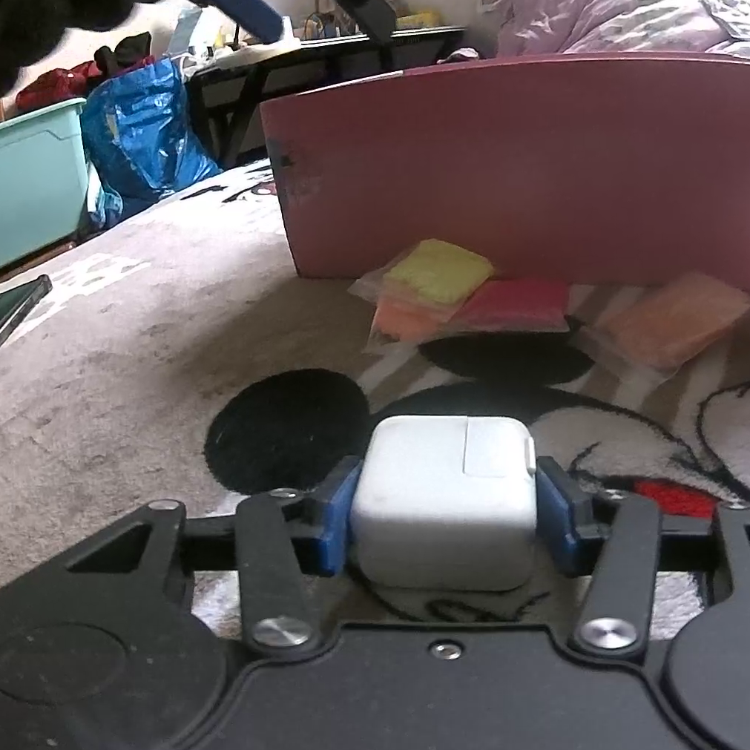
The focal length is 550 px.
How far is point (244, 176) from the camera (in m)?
0.667
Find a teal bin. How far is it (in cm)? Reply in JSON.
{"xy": [0, 193], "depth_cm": 81.1}
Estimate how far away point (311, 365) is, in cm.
22.5
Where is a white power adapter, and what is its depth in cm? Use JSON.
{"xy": [445, 515], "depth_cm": 10.4}
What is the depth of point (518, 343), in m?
0.218
